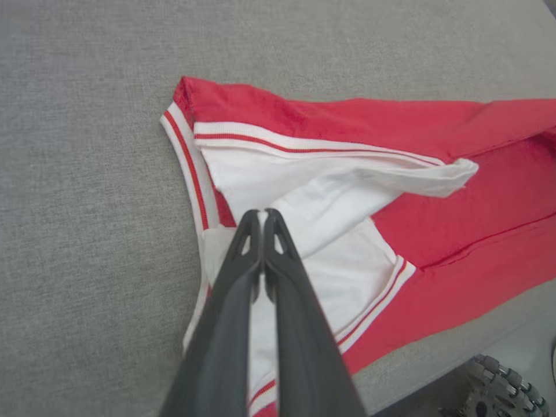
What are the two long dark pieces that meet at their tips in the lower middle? The gripper's fingers
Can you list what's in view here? A red and white garment, a grey surface, gripper fingers, and a grey wheel
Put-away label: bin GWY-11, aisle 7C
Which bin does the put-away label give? GWY-11
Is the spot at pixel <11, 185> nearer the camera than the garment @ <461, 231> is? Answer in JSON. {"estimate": true}
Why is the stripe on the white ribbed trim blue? It isn't blue; it's red.
